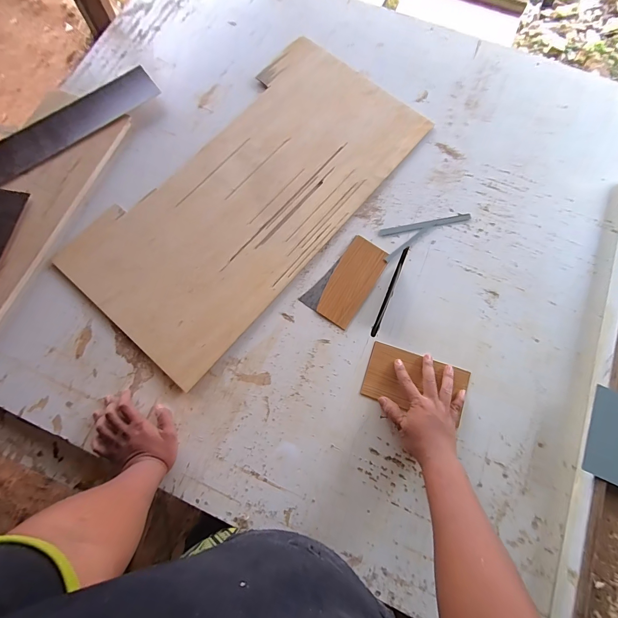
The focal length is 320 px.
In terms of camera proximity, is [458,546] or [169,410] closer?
[458,546]

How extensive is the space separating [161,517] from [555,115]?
1676 millimetres

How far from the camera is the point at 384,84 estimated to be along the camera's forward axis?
741 millimetres

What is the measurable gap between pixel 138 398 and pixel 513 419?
67.5 centimetres

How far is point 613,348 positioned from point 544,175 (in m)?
0.373

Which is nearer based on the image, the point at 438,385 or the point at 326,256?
the point at 438,385

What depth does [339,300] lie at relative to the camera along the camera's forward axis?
2.051ft

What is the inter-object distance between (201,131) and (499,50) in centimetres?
73.5

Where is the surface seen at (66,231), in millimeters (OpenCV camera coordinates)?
(-492, -158, 646)

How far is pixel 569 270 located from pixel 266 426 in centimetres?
65.8

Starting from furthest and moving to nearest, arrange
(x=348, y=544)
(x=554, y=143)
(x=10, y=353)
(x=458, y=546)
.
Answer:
(x=554, y=143) > (x=10, y=353) > (x=348, y=544) > (x=458, y=546)

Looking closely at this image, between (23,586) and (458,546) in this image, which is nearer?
(23,586)

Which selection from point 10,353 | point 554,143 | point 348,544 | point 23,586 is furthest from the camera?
point 554,143

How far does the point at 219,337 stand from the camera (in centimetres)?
60.4

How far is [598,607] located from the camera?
1.580 feet

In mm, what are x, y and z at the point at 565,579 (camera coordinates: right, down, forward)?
(395, 418, 491)

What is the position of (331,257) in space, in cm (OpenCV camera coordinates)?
(4.5, -10.5, 64.5)

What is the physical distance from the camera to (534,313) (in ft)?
2.025

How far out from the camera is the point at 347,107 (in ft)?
2.332

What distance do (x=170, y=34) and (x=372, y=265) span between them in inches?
30.43

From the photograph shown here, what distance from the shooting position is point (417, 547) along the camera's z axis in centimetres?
52.1

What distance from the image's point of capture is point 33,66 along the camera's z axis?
1.741 m

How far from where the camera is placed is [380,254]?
64.5 cm
